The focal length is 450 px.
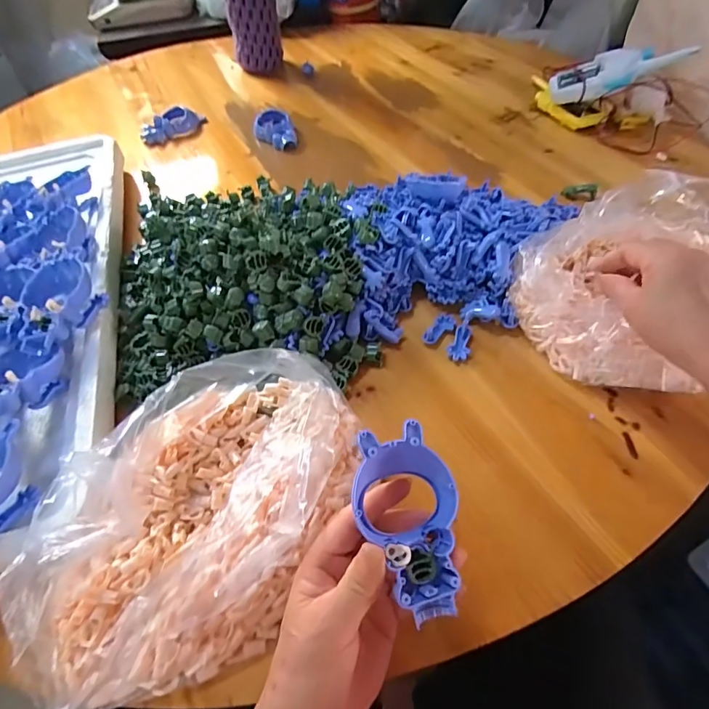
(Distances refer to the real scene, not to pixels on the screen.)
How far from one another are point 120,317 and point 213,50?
32.21 inches

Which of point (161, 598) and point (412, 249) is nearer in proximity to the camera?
point (161, 598)

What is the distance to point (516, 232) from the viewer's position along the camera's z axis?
429 mm

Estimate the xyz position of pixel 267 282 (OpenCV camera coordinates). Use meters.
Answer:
(-0.078, -0.065, 0.402)

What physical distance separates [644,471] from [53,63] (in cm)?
202.6

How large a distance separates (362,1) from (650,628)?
4.506ft

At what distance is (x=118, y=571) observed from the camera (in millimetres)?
285

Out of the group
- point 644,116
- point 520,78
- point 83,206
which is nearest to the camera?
point 83,206

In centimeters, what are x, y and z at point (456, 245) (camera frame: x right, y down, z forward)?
(9.8, -10.4, 42.6)

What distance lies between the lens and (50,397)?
1.184 feet

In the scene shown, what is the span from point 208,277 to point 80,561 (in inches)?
9.87

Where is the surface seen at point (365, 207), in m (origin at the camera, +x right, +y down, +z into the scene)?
(0.012, -0.151, 0.457)

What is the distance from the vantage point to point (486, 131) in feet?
2.139

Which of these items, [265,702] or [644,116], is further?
[644,116]

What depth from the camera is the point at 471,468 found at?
346mm

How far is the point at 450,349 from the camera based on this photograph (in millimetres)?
407

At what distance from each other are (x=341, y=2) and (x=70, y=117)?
24.87 inches

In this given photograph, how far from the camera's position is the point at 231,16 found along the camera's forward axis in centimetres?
77.7

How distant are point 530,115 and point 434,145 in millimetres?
166

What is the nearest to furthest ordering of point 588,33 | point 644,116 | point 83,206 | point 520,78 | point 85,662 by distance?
point 85,662
point 83,206
point 644,116
point 520,78
point 588,33

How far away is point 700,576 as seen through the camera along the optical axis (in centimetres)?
58.9

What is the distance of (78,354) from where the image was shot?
38.8cm

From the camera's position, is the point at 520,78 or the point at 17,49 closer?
the point at 520,78
